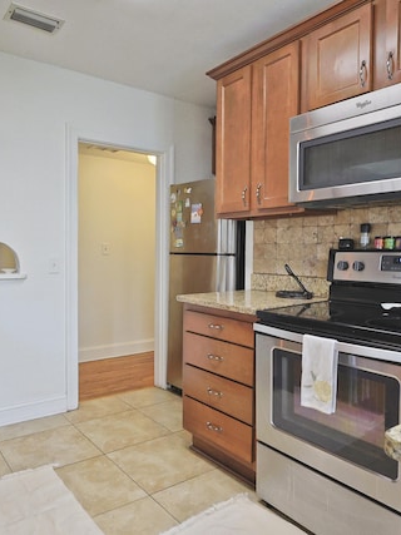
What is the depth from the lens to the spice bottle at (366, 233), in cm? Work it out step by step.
Edges: (365, 222), (365, 248)
Real size across the line of sight ≈ 13.4 cm
Size in pixels = 248 - 222 = 26 px
Focal length ≈ 420 px
Distance = focal length · real size / size in pixels = 420 · 13.4 / 26 = 216.5 cm
